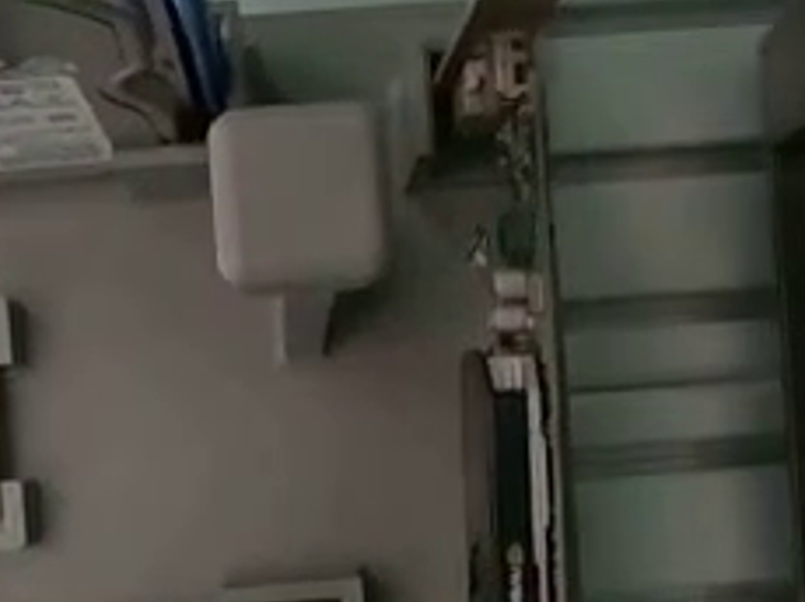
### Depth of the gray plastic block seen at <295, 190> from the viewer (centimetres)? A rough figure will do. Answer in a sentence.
It's roughly 23 cm from the lens.

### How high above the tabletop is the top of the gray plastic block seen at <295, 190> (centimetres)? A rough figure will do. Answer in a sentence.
It reaches 15 cm.

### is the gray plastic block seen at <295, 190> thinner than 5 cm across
yes

